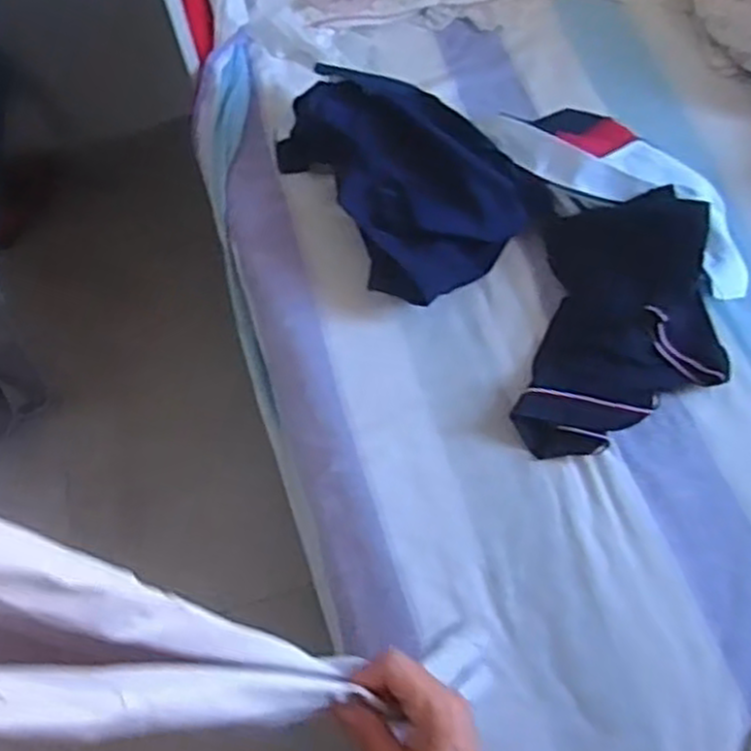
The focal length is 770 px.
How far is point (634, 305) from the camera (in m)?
0.876
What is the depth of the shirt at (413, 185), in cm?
104.4
